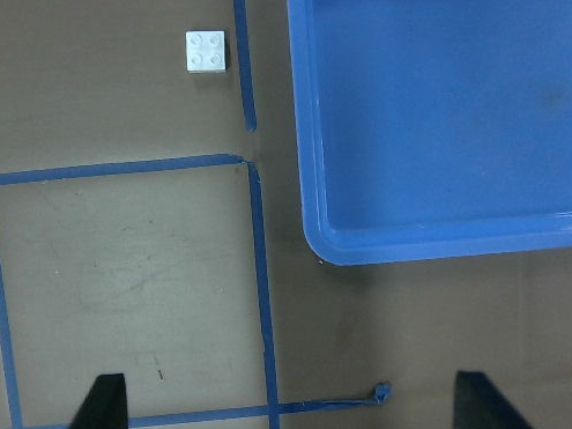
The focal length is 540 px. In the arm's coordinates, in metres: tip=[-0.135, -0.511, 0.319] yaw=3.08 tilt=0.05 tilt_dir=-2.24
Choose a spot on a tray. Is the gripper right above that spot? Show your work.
Tray: at (454, 61)
Going straight down, the gripper lands at: (257, 224)
Gap right in the image ≈ 0.177 m
Gap up in the image ≈ 0.142 m
Image right, in the arm's axes = (cos(yaw), sin(yaw)) = (cos(3.08), sin(3.08)) = (-0.998, 0.062)
Image up, in the arm's axes = (-sin(yaw), cos(yaw)) = (-0.062, -0.998)
Move = gap right · image right + gap up · image up = 0.177 · (-0.998, 0.062) + 0.142 · (-0.062, -0.998) = (-0.185, -0.131) m
New position = tip + move = (-0.135, -0.511) + (-0.185, -0.131) = (-0.320, -0.642) m
Length of the move = √((-0.185)² + (-0.131)²) = 0.227 m
Lined up (within 0.02 m)? 0.227 ≥ 0.02, so no
